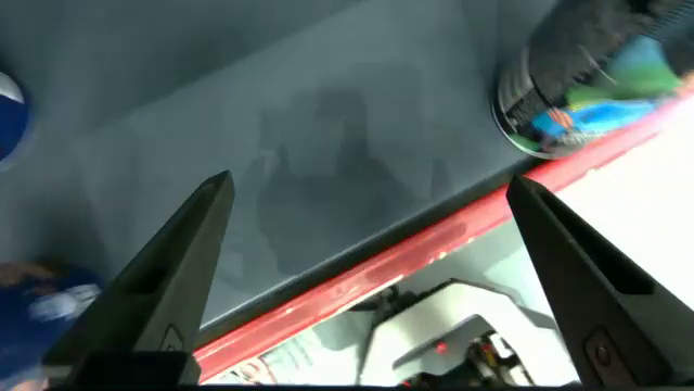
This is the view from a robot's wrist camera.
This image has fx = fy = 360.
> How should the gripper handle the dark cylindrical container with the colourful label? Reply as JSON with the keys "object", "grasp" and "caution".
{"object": "dark cylindrical container with a colourful label", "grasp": "close the jaws evenly around its sides", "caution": "use gentle force so it is not dented, and keep clear of the red edge beside it"}
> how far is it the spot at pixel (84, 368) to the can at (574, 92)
about 19.2 cm
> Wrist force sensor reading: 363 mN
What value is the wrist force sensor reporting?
363 mN
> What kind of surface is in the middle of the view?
A smooth, dark grey shelf-like surface
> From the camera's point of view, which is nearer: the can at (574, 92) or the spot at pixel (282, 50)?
the can at (574, 92)
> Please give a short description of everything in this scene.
Two dark gripper jaws reach over a smooth grey surface that has a shadow across it and a red strip along its edge. A dark cylinder with a colourful label stands at the upper right, and blue items are partly visible at the left. Beyond the red strip, a white and black device with a small red light can be seen lower down.
